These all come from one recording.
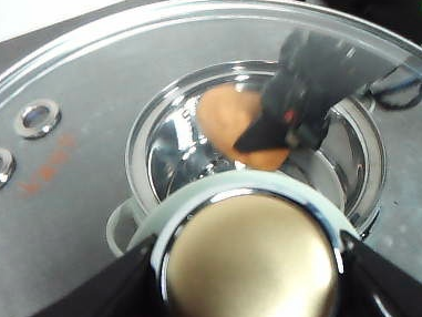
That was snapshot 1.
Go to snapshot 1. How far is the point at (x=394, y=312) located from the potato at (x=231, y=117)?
5.9 inches

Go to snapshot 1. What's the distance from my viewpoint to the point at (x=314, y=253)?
4.3 inches

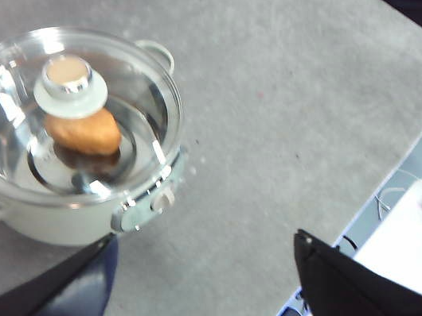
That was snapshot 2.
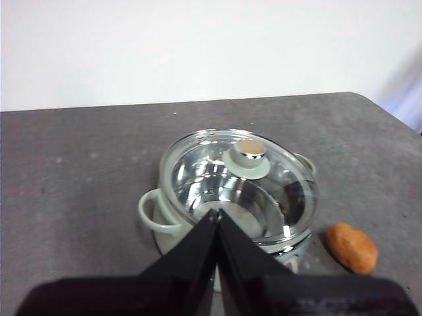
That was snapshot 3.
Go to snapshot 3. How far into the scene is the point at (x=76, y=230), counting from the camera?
19.0 inches

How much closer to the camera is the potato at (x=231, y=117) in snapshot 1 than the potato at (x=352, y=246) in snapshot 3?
10.4 inches

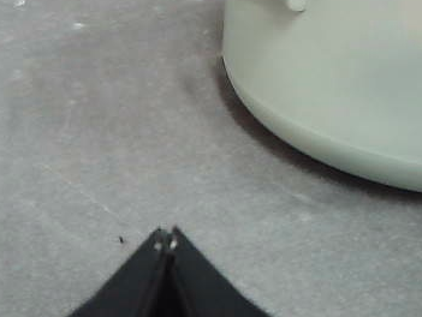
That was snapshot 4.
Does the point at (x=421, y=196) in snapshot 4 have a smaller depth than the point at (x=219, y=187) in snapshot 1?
no

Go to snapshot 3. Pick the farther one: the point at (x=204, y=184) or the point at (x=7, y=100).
the point at (x=7, y=100)

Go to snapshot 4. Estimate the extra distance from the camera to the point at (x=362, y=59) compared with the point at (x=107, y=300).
5.9 inches

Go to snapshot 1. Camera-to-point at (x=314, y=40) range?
8.6 inches

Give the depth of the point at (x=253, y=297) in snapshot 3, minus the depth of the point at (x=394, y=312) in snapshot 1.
-1.2 inches

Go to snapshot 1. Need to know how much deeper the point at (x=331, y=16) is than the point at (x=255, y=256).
4.0 inches

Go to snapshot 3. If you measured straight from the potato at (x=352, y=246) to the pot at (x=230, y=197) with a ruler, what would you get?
8.7 inches

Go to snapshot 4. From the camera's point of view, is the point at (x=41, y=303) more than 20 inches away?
no

